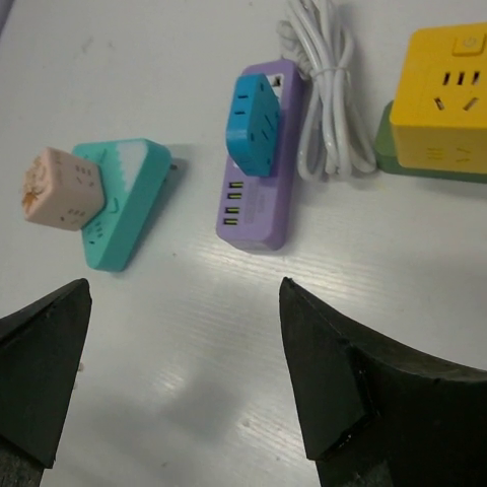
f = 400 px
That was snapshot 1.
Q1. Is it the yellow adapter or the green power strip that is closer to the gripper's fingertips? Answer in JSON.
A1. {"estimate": "yellow adapter"}

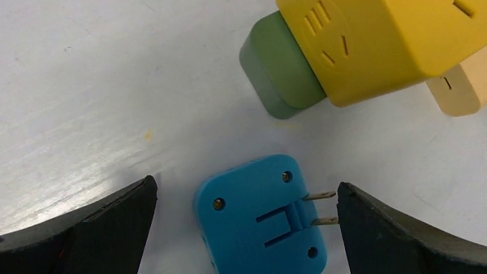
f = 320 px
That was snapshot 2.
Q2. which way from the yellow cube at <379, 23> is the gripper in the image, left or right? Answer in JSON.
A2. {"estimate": "left"}

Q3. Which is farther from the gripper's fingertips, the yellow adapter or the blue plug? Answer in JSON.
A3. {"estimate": "yellow adapter"}

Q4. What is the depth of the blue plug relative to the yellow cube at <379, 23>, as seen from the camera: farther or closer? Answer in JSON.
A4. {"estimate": "farther"}

